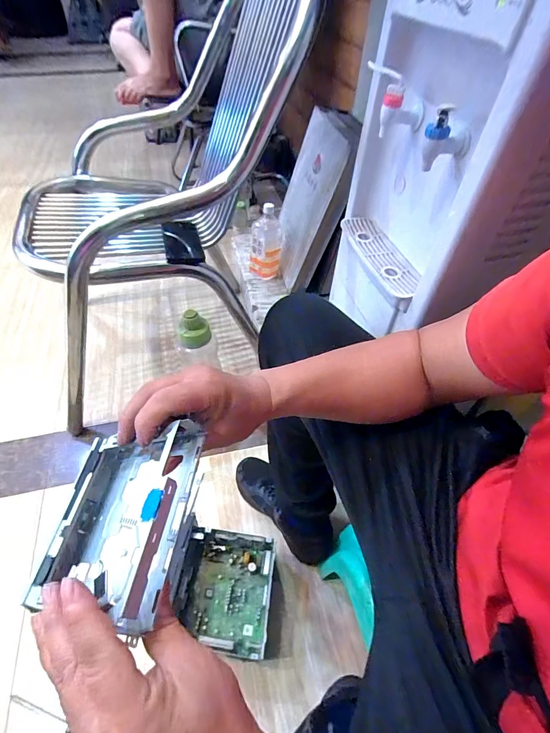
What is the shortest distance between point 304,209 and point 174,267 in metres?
0.524

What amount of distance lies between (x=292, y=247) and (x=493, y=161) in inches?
32.87

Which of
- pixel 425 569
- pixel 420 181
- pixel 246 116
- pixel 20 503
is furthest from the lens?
pixel 246 116

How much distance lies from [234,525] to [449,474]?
0.496 m

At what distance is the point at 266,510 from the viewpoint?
716 millimetres

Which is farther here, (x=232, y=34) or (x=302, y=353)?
(x=232, y=34)

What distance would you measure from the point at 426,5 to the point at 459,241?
0.820 ft

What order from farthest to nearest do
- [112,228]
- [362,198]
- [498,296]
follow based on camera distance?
[362,198] > [112,228] > [498,296]

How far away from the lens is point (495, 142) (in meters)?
0.358

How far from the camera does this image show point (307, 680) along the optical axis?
0.577m

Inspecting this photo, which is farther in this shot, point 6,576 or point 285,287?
point 285,287

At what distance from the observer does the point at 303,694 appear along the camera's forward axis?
56.5 centimetres

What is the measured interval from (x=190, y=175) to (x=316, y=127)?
101.2cm

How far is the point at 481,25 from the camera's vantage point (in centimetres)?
34.6

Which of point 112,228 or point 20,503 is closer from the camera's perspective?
point 112,228

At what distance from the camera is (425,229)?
20.32 inches

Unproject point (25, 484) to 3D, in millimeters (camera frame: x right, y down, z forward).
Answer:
(-578, 278, 789)

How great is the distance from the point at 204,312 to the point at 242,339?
0.614ft

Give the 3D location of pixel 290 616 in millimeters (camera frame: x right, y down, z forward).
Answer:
(27, 469, 639)

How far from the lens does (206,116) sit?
1323mm

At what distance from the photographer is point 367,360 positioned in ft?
1.293

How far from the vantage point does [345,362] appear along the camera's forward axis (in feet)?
1.294

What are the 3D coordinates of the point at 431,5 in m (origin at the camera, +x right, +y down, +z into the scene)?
(0.164, -0.378, 0.403)
